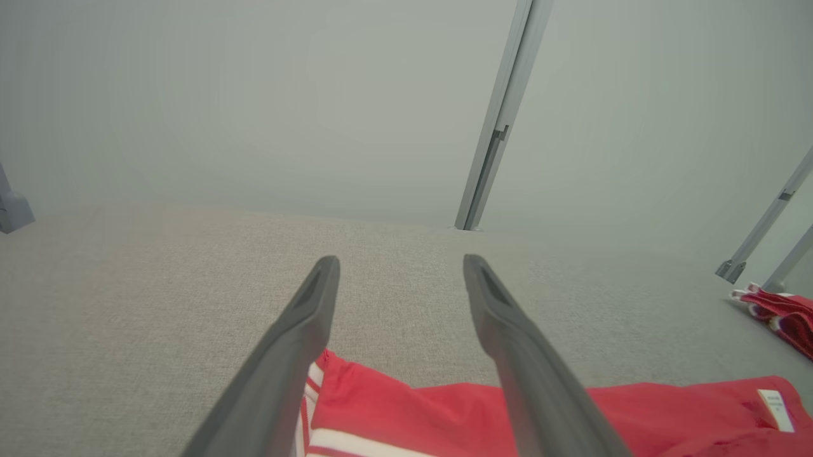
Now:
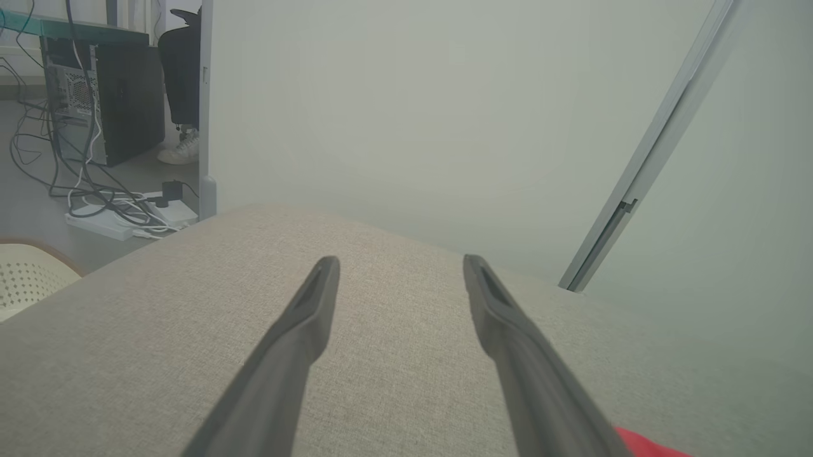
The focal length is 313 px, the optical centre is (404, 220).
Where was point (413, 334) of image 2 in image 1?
[256, 330]
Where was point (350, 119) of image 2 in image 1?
[177, 83]
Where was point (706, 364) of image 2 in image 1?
[582, 267]
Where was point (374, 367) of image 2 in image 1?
[192, 391]
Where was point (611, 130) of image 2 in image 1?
[471, 57]
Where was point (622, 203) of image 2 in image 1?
[495, 132]
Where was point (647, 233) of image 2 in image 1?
[522, 156]
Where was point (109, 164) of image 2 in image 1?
out of view
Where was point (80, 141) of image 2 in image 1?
out of view
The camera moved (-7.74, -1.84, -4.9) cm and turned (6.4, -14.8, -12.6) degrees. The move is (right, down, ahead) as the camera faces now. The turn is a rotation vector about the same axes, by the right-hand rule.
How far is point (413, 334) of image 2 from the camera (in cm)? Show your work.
Same point in image 1: (256, 330)
Lens distortion: small
With the camera's turn undone = (256, 330) rotated by (-6.4, 14.8, 12.6) degrees = (319, 333)
Parallax in x = 319 − 413 = -94 px
Pixels from centre = 319 − 404 = -85 px
Depth = (focal length × move right − pixels from centre × move ahead) ÷ parallax = (313 × (-7.74) − (-85) × (-4.9)) ÷ (-94) = (-2422.62 − 416.5) ÷ (-94) = -2839.12 ÷ (-94) = 30.2 cm
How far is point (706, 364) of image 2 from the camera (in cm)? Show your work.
Same point in image 1: (582, 267)
Lens distortion: too large to triangulate
Depth ≈ 38.9 cm
